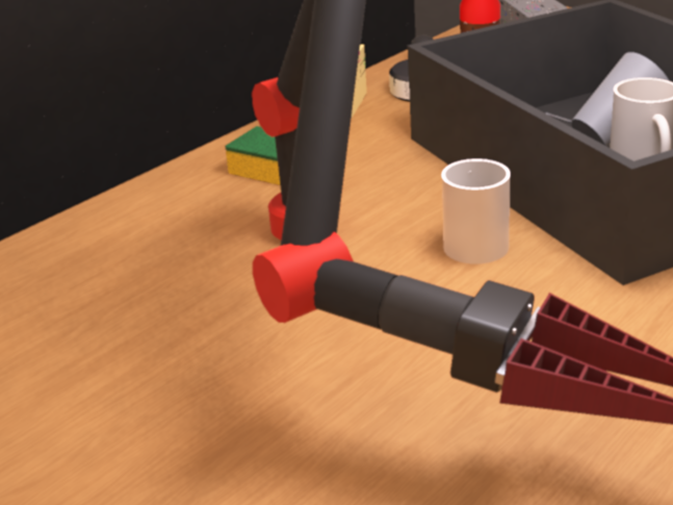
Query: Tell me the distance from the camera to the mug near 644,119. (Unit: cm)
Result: 107.1
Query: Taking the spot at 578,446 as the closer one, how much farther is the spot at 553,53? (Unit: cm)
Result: 52.6
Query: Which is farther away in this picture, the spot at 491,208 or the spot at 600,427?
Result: spot at 491,208
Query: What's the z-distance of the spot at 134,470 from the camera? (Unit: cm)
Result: 78.4
